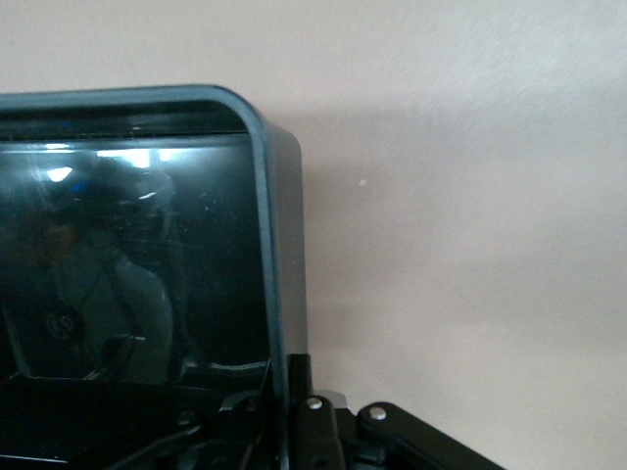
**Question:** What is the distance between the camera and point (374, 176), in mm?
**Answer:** 213 mm

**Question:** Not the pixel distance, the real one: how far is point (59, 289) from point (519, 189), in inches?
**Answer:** 10.9 in

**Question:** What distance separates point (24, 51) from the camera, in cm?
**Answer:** 21.4 cm

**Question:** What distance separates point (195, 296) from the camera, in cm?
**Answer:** 22.6 cm

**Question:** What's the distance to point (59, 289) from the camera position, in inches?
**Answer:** 9.1 in

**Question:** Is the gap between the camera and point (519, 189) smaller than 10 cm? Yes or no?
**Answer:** no

